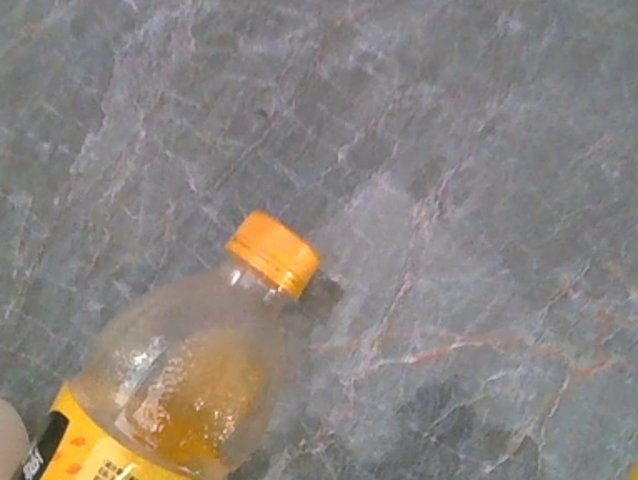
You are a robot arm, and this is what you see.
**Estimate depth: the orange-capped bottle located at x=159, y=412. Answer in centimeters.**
About 18.6 cm.

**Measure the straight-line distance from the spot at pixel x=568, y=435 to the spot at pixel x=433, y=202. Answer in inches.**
They're about 3.8 in apart.

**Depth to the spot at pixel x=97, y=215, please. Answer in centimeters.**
Depth: 27.5 cm.

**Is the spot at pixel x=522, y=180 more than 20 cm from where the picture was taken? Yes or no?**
yes

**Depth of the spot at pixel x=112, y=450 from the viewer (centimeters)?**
Its depth is about 18.6 cm.

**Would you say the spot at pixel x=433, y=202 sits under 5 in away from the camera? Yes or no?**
no

